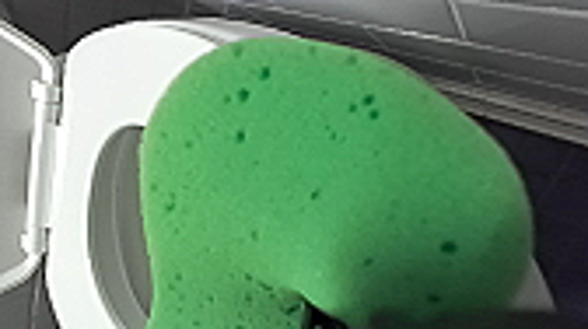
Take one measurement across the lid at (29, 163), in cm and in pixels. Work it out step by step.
True size ≈ 27.5 cm
Endpoints: (29, 40), (29, 274)
Size in pixels = 274 − 40 = 234 px
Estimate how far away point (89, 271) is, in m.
0.331
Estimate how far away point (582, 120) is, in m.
0.345
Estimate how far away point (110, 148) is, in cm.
32.5
